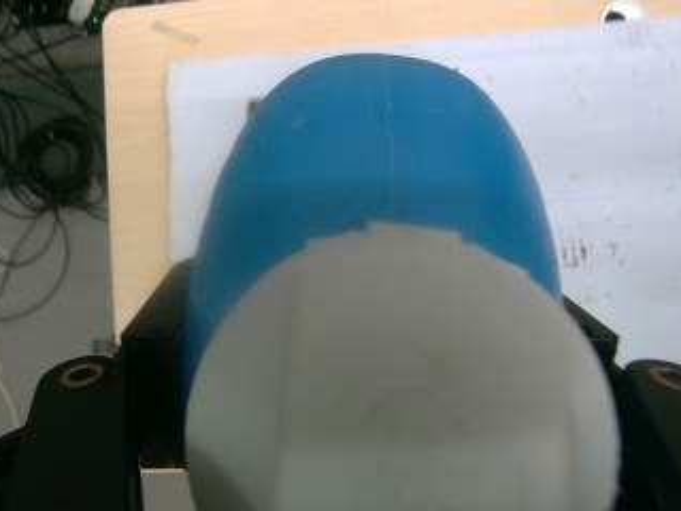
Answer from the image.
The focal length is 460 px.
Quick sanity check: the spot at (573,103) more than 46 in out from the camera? no
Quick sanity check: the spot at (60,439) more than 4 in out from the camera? no
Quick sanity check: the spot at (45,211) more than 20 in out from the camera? yes
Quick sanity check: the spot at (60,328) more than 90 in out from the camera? no
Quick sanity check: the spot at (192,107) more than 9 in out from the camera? yes
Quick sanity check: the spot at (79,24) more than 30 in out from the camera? yes
